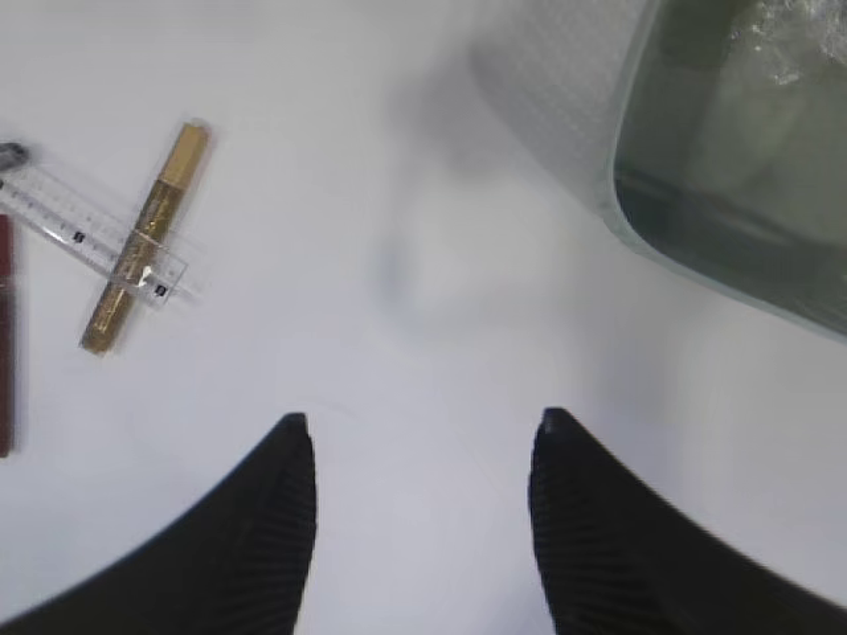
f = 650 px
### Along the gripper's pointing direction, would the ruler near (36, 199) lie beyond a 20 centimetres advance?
Yes

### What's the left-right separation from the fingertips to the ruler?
19.8 centimetres left

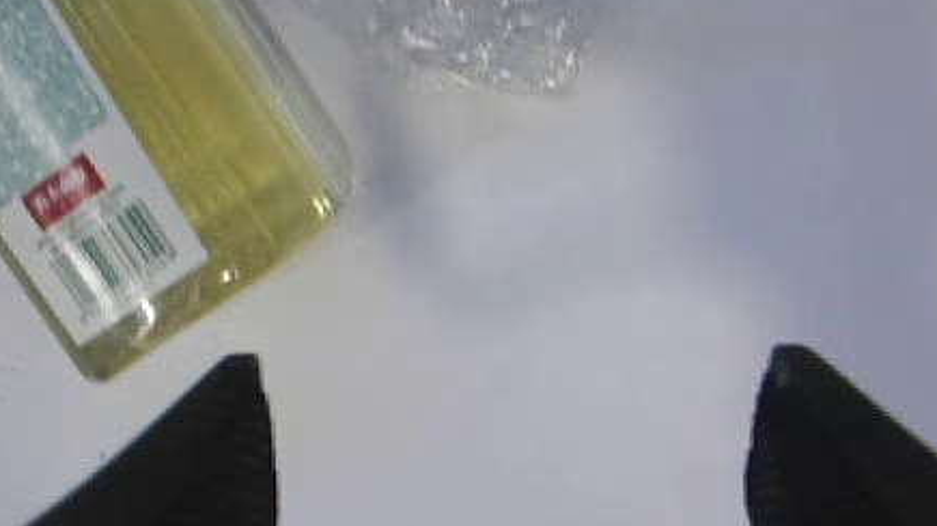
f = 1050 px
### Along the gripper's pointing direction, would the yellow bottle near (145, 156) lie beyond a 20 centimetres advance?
No

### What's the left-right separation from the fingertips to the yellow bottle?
7.3 centimetres left

